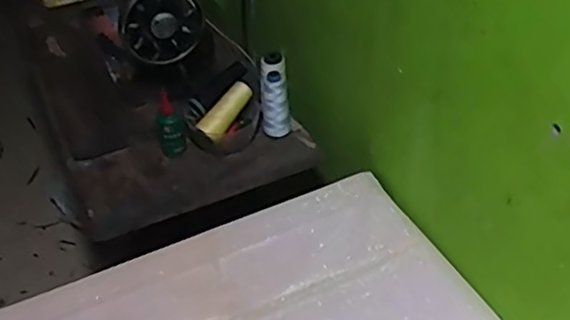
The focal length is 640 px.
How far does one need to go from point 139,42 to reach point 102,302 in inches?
17.95

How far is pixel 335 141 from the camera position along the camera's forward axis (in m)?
1.06

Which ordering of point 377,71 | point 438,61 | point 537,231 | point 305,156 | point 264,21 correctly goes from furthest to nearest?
point 264,21, point 305,156, point 377,71, point 438,61, point 537,231

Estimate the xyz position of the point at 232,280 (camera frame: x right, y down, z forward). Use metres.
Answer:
(-0.072, 0.164, 0.860)

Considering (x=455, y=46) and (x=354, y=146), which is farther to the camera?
(x=354, y=146)

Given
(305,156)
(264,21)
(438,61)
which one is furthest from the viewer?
(264,21)

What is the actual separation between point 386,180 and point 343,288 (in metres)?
0.22

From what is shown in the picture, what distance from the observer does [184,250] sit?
2.937 ft

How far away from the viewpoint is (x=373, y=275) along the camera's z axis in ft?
2.84

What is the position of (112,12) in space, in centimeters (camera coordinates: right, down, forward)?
(-35.5, -30.2, 132.6)

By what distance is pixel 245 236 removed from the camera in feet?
3.00

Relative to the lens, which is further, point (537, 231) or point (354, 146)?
point (354, 146)

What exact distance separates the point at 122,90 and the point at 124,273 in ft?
1.52

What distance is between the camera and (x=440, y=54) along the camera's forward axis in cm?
77.2

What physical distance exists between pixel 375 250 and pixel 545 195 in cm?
29.3

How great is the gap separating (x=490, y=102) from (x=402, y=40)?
0.20 meters

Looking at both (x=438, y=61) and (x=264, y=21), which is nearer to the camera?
(x=438, y=61)

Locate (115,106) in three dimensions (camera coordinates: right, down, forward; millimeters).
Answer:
(-324, -102, 1228)

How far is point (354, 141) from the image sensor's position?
103.5cm

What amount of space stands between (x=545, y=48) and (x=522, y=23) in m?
0.04

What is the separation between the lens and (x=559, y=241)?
64.7cm

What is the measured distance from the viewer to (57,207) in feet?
6.70

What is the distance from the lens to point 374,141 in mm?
1007
